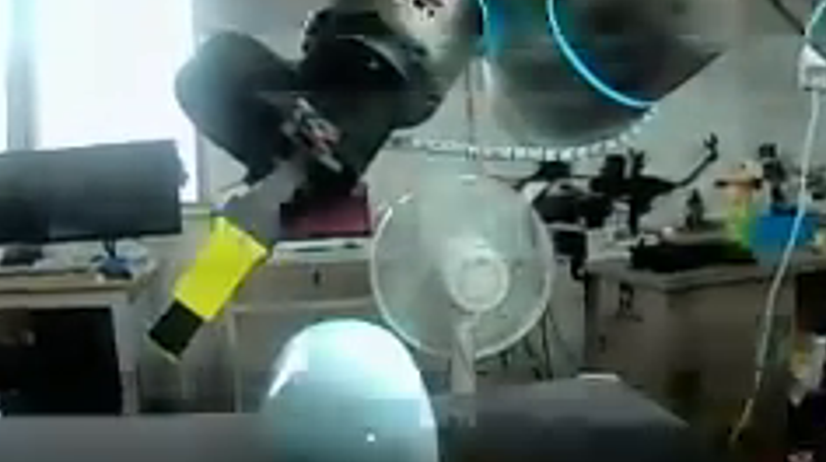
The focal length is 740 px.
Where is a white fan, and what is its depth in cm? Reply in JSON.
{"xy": [460, 253], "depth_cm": 118.3}
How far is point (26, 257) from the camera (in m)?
2.425
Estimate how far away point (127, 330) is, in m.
2.094
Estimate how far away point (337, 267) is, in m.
2.303
